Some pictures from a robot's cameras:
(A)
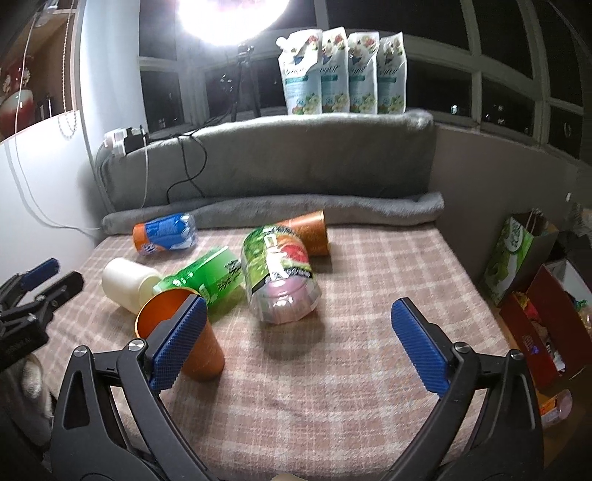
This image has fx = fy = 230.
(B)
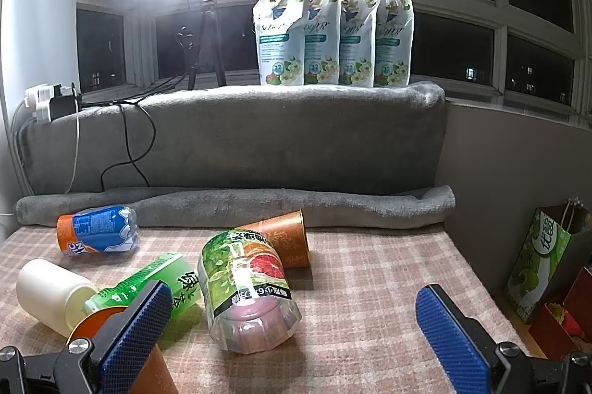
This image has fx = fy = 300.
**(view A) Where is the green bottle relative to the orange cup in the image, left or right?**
left

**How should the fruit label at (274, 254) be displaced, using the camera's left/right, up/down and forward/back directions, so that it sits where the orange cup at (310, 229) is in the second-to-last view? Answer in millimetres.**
44 to the right; 28 up; 79 forward

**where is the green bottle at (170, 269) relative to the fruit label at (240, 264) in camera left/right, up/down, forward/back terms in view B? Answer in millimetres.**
77 to the left; 14 down; 28 forward

